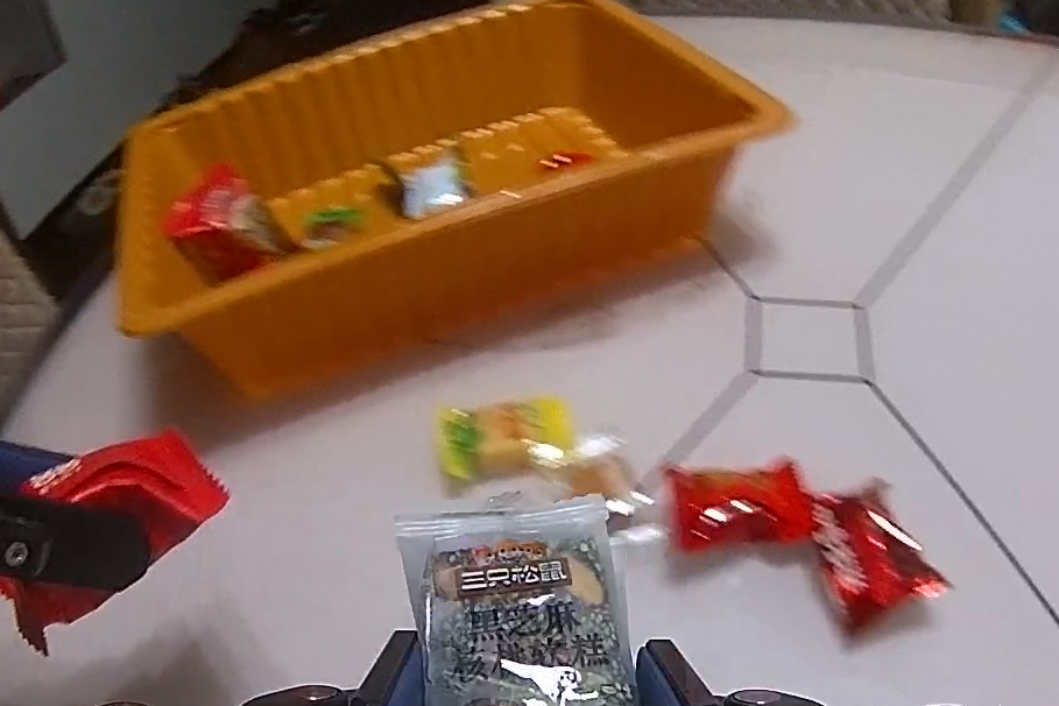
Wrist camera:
Query: Tell me how far it is between the small red candy @ [757, 502] and the orange tray @ [557, 70]. I need it in millimeters. No need to be exact.
Result: 319 millimeters
Query: Grasp planning: width of the small red candy @ [757, 502] (millimeters)? No need to be exact.
Result: 23 millimeters
Query: distance from camera to the dark red wrapper @ [874, 565] (millimeters)? No need to be exact.
Result: 244 millimeters
